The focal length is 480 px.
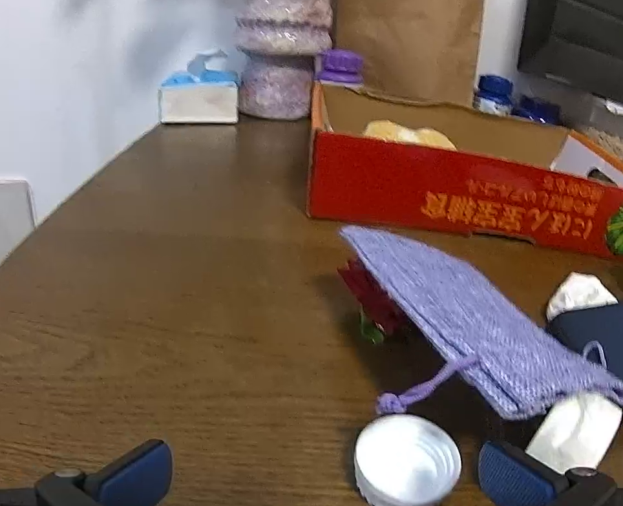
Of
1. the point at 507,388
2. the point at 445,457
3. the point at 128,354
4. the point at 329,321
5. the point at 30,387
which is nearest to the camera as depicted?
the point at 507,388

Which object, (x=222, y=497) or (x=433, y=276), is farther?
(x=433, y=276)

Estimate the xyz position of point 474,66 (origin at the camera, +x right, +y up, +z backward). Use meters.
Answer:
(0.229, 0.274, -0.631)

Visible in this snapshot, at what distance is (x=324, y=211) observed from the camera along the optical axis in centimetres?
36.5

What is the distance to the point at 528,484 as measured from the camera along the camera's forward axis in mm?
97

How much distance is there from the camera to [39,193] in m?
0.834

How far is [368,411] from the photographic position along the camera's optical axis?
0.205 m

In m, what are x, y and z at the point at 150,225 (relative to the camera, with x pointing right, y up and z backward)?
(-0.118, 0.023, -0.345)

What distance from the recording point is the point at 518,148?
1.816ft

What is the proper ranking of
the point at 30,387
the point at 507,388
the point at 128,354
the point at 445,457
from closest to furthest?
1. the point at 507,388
2. the point at 445,457
3. the point at 30,387
4. the point at 128,354

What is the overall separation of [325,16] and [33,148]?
583mm

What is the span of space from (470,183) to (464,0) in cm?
39.1

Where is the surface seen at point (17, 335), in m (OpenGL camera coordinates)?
(-0.161, -0.039, -0.227)

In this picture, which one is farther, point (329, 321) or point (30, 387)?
point (329, 321)

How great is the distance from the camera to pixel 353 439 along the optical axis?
0.190 m

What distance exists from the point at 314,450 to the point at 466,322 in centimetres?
8.0

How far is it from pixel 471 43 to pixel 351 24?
0.169 meters

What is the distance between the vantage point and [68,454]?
16.6 cm

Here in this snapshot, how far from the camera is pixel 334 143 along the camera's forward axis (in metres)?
0.336

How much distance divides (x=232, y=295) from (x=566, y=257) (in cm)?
27.6

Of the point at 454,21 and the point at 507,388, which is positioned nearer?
the point at 507,388

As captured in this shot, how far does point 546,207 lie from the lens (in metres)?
0.354

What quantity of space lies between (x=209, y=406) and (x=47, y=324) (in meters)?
0.113
